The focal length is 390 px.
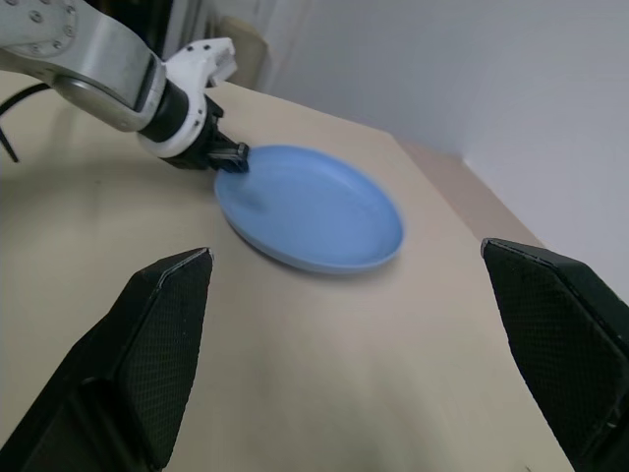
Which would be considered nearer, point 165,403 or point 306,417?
point 165,403

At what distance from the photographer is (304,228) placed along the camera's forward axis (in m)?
0.375

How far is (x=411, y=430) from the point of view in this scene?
0.860 ft

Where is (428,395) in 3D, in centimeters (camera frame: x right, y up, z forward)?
(8.9, -12.0, 28.9)

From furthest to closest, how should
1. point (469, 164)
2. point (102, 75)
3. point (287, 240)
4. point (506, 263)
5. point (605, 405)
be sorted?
1. point (469, 164)
2. point (287, 240)
3. point (102, 75)
4. point (506, 263)
5. point (605, 405)

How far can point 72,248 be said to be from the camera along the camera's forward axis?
0.262 meters

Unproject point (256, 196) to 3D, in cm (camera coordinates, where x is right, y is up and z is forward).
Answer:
(-5.3, 3.9, 38.2)

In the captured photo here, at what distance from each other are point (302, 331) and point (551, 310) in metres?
0.227

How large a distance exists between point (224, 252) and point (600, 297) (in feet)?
0.901

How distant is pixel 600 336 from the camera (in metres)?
0.062

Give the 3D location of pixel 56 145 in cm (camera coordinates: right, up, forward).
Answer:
(-21.7, 7.8, 32.9)

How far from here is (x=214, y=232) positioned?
325 millimetres

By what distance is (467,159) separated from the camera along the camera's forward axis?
2.591 ft

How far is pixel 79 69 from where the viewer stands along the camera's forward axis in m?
0.225

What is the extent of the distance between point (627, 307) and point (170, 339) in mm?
81

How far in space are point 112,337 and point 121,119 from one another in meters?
0.244

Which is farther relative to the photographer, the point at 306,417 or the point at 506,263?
the point at 306,417

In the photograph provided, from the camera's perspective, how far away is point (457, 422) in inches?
11.06

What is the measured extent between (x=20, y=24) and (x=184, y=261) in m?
0.200

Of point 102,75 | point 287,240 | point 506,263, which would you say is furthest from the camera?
point 287,240

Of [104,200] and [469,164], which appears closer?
[104,200]

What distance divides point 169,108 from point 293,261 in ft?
0.497

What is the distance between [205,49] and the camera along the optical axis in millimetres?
334
